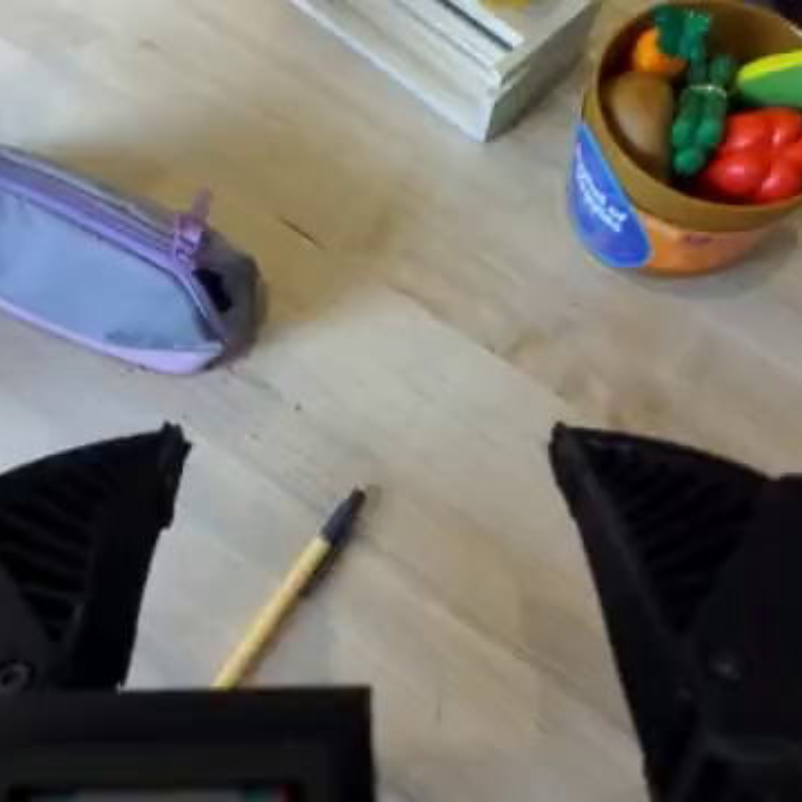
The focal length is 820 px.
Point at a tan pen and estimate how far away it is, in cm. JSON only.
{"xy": [319, 555], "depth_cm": 42.4}
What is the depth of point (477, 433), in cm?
46.2
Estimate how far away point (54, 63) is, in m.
0.548
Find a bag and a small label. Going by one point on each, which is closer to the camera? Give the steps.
Bag: at (108, 268), depth ≈ 40.5 cm
Small label: at (602, 210), depth ≈ 46.0 cm
Compare the depths: 40.5 < 46.0
Closer to the camera: bag
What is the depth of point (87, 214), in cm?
40.0
